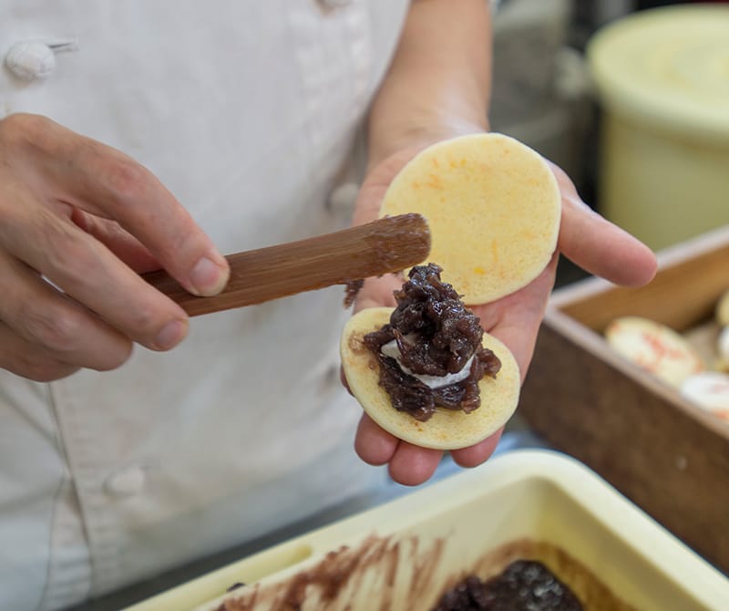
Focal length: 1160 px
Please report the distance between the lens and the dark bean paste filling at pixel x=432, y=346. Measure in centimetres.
51.0cm
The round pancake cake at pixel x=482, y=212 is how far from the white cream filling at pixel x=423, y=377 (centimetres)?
9.0cm
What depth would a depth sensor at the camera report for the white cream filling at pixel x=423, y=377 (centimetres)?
51.7cm
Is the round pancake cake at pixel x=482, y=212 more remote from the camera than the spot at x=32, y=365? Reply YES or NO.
YES
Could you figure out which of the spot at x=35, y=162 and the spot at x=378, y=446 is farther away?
The spot at x=378, y=446
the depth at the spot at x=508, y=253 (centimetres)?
54.7cm
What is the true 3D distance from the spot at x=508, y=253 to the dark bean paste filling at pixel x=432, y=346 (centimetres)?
6.8cm
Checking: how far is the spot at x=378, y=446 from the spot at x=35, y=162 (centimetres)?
18.4cm
